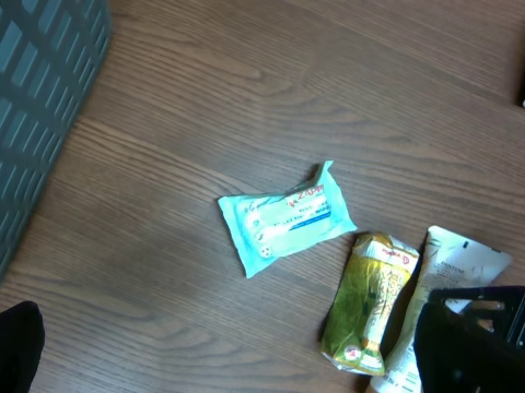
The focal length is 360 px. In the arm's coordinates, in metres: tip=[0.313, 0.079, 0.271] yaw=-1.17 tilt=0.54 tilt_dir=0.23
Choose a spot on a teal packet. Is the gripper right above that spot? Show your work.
Teal packet: pixel (279, 224)
Where the gripper would land: (194, 250)
Gap right in the picture ≈ 0.082 m
Gap up in the picture ≈ 0.028 m
Picture right, in the arm's axes = (cos(yaw), sin(yaw)) = (cos(-1.17), sin(-1.17)) = (0.390, -0.921)
Picture up, in the arm's axes = (-sin(yaw), cos(yaw)) = (0.921, 0.390)
Move = gap right * picture right + gap up * picture up = 0.082 * (0.390, -0.921) + 0.028 * (0.921, 0.390) = (0.058, -0.065) m
Target = tip + move = (0.313, 0.079) + (0.058, -0.065) = (0.371, 0.014) m
Distance to move = sqrt(0.058^2 + (-0.065)^2) = 0.087 m
Lined up (within 0.02 m)? 0.087 >= 0.02, so no
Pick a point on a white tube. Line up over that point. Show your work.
White tube: pixel (464, 263)
Where the gripper would land: (194, 250)
Gap right in the picture ≈ 0.277 m
Gap up in the picture ≈ -0.011 m
Picture right, in the arm's axes = (cos(yaw), sin(yaw)) = (cos(-1.17), sin(-1.17)) = (0.390, -0.921)
Picture up, in the arm's axes = (-sin(yaw), cos(yaw)) = (0.921, 0.390)
Move = gap right * picture right + gap up * picture up = 0.277 * (0.390, -0.921) + (-0.011) * (0.921, 0.390) = (0.098, -0.259) m
Target = tip + move = (0.313, 0.079) + (0.098, -0.259) = (0.411, -0.180) m
Distance to move = sqrt(0.098^2 + (-0.259)^2) = 0.277 m
Lined up to begin with (within 0.02 m)? 0.277 >= 0.02, so no
